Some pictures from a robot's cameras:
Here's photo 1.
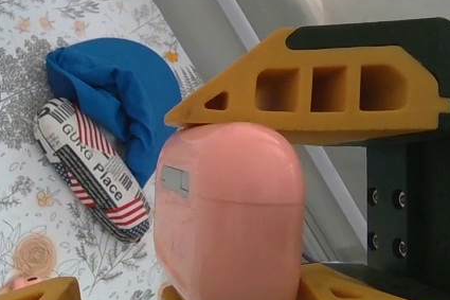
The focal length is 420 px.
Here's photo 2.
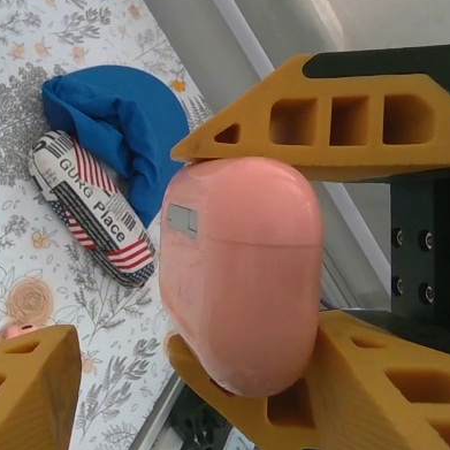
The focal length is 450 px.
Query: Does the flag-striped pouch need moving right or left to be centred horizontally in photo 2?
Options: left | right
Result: right
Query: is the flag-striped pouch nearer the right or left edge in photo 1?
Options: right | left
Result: left
